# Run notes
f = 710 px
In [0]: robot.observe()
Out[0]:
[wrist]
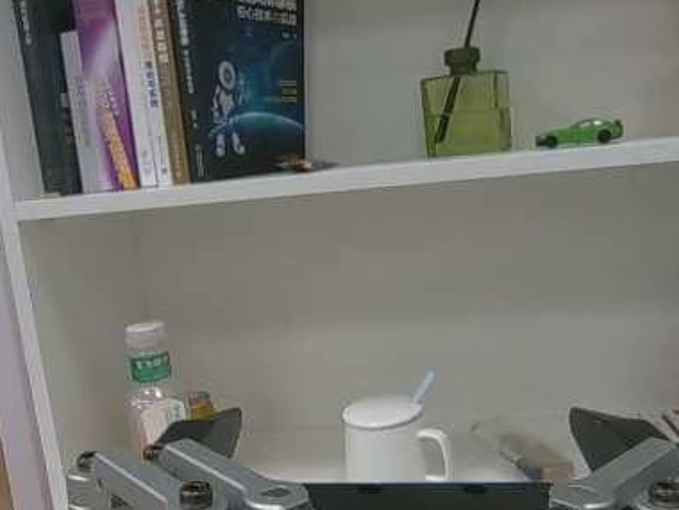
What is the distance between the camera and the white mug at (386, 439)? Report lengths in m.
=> around 0.270 m
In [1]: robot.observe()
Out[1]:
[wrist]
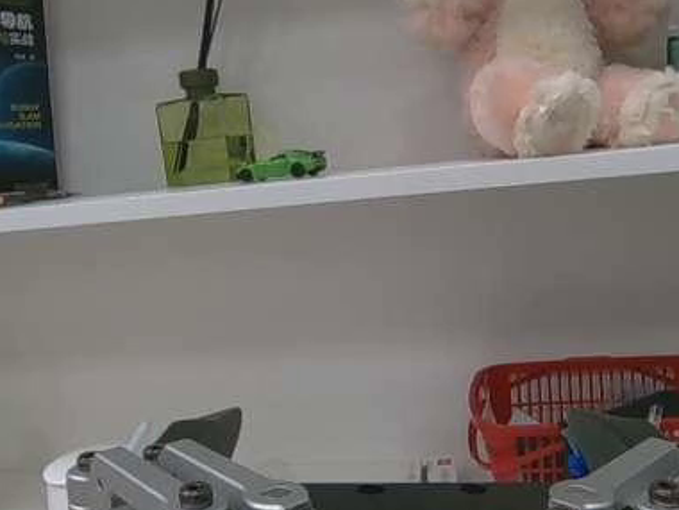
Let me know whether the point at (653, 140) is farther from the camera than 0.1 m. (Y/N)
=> Y
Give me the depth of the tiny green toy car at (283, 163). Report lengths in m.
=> around 0.243 m
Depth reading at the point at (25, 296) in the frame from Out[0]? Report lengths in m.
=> around 0.284 m
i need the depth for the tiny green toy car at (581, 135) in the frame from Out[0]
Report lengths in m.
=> around 0.262 m
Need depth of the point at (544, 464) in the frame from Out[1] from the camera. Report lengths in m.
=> around 0.235 m
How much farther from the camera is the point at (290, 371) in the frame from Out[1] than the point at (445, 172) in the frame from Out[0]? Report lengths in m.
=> 0.076 m
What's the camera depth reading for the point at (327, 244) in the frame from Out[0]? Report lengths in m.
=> around 0.356 m
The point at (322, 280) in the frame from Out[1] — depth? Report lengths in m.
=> around 0.315 m
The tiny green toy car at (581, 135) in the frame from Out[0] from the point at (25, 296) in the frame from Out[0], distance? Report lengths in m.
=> around 0.226 m
